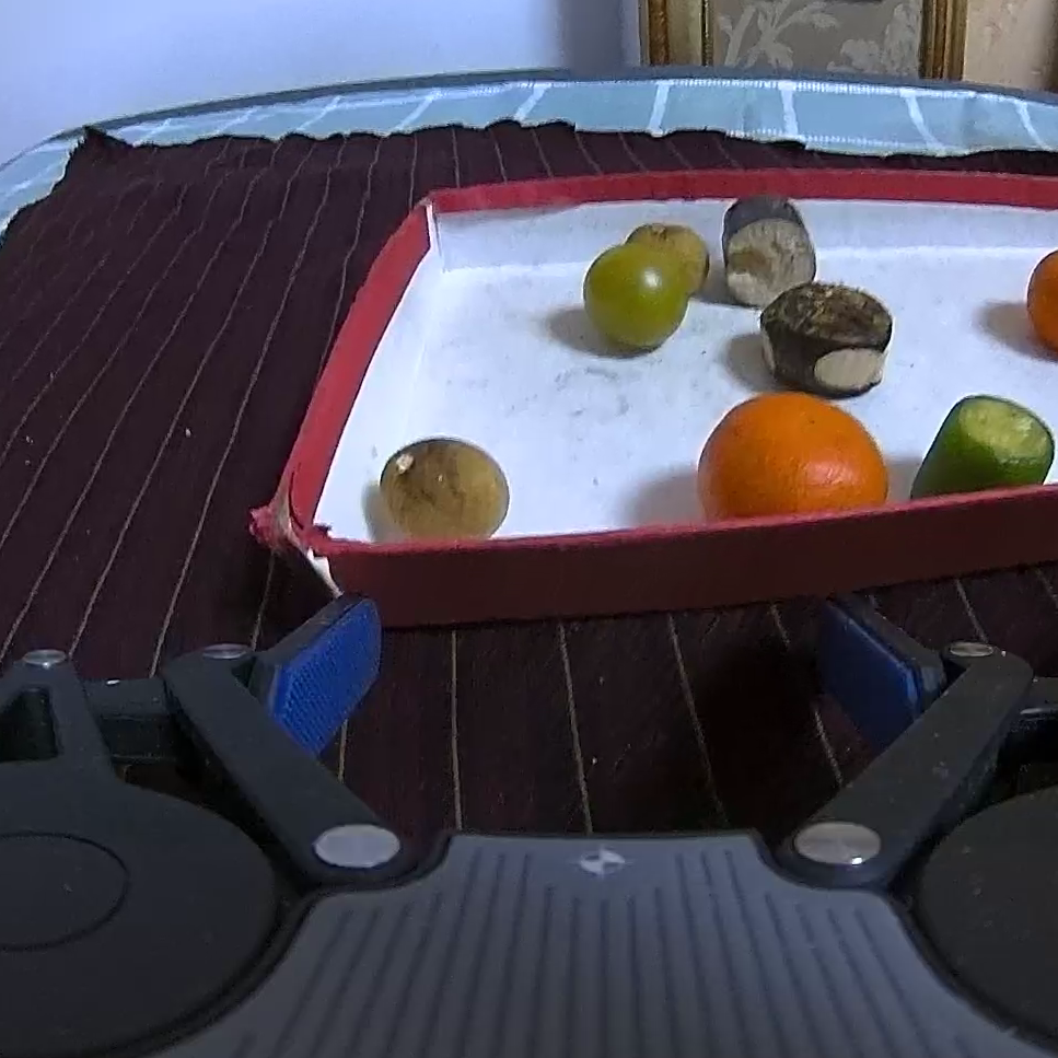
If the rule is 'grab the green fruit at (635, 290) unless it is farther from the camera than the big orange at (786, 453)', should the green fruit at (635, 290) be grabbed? no
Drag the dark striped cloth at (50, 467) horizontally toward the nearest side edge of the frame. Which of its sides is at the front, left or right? left
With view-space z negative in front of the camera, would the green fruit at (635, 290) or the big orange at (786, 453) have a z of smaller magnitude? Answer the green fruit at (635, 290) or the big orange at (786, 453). the big orange
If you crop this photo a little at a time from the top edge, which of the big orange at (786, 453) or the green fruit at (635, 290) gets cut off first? the green fruit
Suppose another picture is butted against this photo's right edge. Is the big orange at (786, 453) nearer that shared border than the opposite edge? yes
